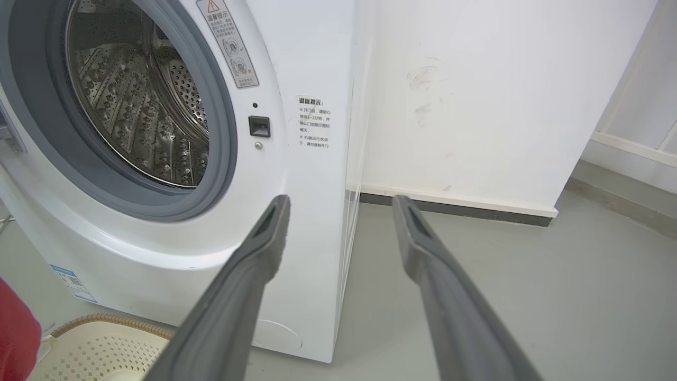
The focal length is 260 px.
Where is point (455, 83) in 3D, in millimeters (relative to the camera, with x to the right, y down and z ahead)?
(343, -300, 753)

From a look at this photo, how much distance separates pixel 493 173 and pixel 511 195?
0.370ft

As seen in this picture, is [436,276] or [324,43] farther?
[324,43]

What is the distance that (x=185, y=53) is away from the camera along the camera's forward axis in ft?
0.83

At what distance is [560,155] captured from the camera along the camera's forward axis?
79.7cm

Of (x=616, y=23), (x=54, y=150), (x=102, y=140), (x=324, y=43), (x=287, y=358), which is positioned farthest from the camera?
(x=616, y=23)

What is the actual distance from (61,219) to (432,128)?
0.90 meters

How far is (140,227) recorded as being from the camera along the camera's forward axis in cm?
41.5

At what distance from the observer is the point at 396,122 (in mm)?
840

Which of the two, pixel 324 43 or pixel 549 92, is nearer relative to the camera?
pixel 324 43

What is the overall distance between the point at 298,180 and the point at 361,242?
1.902ft

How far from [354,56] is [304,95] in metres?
0.06

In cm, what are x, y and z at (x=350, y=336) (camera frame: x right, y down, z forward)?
(3.1, 32.8, 57.0)

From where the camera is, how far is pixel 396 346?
55.2cm

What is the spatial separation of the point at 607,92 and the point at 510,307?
0.66 metres

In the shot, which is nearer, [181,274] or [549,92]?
[181,274]

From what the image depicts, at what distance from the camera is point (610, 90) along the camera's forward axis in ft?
2.25

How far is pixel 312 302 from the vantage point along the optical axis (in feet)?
1.31

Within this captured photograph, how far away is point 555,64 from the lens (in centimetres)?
68.4

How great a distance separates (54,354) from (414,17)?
1029 millimetres

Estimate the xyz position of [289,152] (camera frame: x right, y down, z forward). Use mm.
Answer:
(-49, -36, 270)

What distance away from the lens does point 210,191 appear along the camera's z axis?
1.121ft

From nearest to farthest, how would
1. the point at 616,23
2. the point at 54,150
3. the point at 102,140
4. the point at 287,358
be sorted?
the point at 54,150 < the point at 102,140 < the point at 287,358 < the point at 616,23
